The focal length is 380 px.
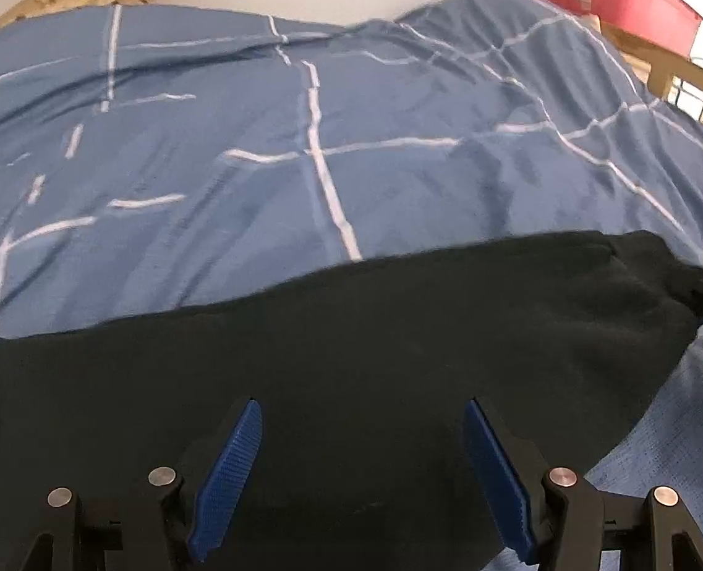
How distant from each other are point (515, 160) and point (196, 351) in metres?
0.330

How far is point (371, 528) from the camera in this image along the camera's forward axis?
11.0cm

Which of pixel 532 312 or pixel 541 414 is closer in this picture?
pixel 541 414

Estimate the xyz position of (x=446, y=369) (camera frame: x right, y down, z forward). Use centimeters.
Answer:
(4.0, 3.6, 15.6)

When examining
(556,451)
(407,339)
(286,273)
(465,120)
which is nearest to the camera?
(556,451)

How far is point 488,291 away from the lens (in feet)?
0.616

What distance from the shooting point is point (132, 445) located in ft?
0.423

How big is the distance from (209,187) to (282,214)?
7.1cm

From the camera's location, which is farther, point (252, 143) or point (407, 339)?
point (252, 143)

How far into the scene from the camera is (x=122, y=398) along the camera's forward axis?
14.3 cm

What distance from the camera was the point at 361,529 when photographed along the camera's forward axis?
11.0cm

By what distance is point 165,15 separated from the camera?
0.517m

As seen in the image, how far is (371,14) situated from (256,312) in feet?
3.301

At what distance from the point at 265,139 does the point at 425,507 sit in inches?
12.82

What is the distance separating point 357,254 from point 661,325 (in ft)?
0.644

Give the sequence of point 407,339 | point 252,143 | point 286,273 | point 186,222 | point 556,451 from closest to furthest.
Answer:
point 556,451 < point 407,339 < point 286,273 < point 186,222 < point 252,143

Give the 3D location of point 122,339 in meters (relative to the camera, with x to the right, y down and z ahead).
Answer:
(-0.115, 0.026, 0.164)

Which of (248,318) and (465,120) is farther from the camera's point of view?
(465,120)

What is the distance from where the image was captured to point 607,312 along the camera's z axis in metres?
0.172

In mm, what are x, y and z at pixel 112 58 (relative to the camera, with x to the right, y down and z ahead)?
(-408, -393, 467)

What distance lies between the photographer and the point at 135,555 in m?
0.046

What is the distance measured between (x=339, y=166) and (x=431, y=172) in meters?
0.085

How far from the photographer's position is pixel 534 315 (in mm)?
175
